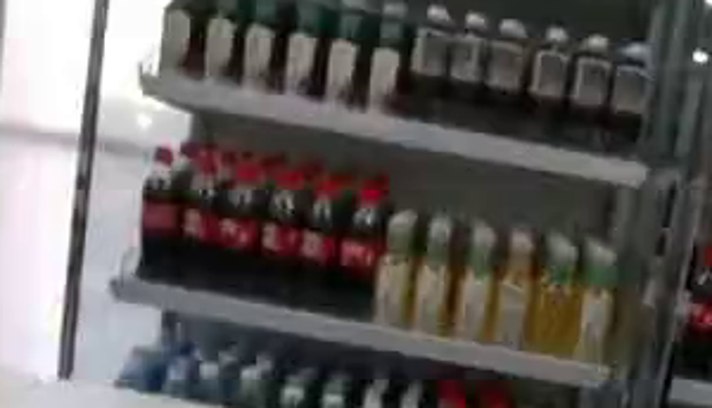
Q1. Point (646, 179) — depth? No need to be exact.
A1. 1.3 m

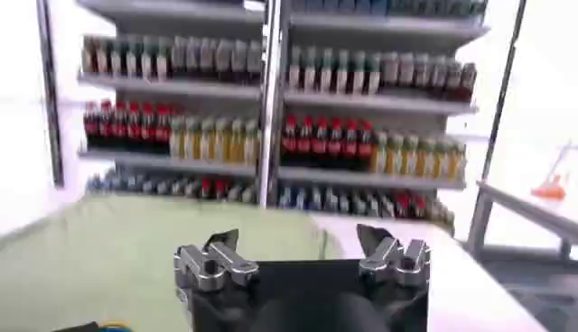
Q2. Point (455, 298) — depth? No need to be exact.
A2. 0.4 m

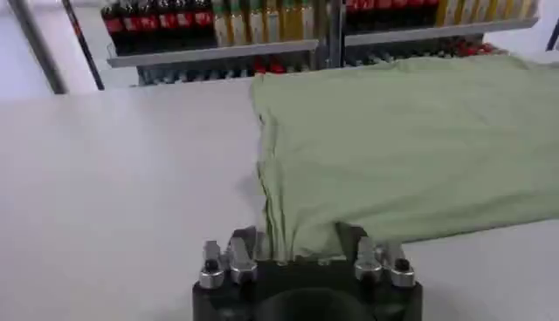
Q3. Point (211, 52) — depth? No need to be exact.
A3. 1.2 m

